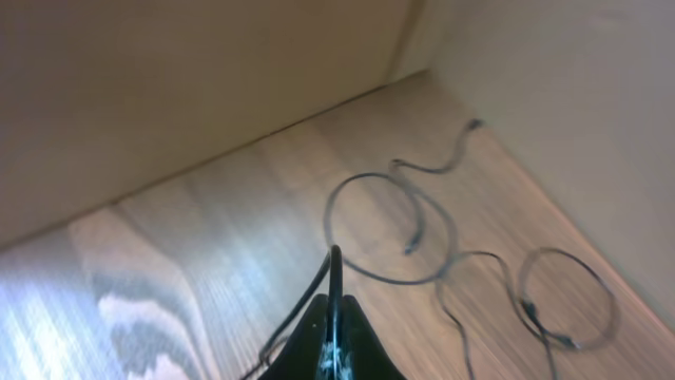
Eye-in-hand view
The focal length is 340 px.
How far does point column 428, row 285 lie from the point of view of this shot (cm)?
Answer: 48.0
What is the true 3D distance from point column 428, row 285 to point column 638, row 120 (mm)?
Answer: 344
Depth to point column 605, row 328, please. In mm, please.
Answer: 493
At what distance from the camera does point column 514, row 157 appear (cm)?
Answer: 60.9
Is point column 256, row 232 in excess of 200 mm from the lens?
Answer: Yes
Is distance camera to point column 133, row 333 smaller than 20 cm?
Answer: No
